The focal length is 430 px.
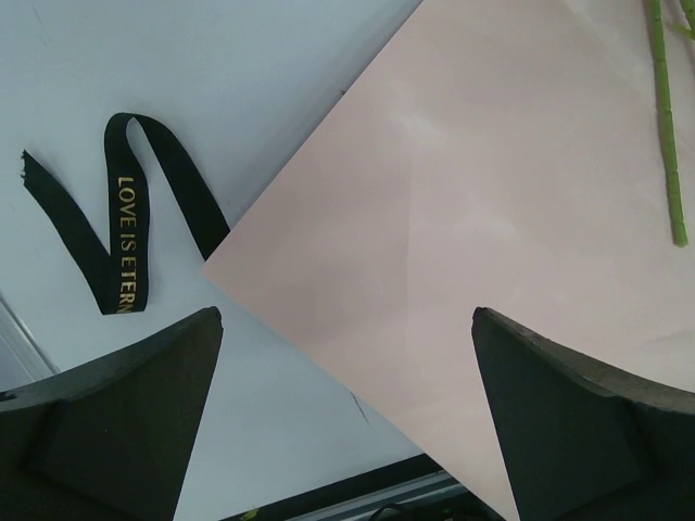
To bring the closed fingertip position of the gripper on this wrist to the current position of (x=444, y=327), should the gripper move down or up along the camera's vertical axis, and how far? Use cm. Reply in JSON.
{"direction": "down", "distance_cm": 2.5}

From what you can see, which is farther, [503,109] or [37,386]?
[503,109]

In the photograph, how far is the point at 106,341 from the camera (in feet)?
1.05

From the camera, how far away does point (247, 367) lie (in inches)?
12.64

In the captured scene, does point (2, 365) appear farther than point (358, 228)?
Yes

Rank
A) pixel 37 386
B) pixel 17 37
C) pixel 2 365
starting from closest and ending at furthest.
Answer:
1. pixel 37 386
2. pixel 17 37
3. pixel 2 365

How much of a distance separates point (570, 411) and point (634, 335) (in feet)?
0.89

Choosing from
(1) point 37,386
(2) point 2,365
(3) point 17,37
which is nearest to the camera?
(1) point 37,386

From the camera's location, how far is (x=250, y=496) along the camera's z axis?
0.36 m

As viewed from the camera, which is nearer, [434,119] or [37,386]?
[37,386]

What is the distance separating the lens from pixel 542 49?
0.25 metres

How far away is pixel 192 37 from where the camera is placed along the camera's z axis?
0.844ft

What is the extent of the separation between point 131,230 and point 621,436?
295 millimetres

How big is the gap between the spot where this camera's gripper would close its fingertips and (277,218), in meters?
0.15

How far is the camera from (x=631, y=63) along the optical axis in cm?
25.1

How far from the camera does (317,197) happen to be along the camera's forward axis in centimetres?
27.8

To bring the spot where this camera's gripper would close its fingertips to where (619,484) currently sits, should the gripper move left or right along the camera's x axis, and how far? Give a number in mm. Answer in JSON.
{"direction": "right", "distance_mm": 45}

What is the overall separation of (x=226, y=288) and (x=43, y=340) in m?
0.16

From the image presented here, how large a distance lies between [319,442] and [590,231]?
252 mm

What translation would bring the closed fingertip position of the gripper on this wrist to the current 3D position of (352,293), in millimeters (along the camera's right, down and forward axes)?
(2, 1, 146)

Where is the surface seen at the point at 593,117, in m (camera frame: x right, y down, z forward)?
(0.149, -0.092, 0.260)

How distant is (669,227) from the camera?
27.8cm

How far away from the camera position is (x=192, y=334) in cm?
12.2

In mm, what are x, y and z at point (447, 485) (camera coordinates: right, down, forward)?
(78, 178, 345)

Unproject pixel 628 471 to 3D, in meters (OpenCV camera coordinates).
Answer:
(0.043, 0.032, 0.066)

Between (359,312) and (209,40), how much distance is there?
0.649ft

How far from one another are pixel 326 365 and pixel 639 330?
224 millimetres
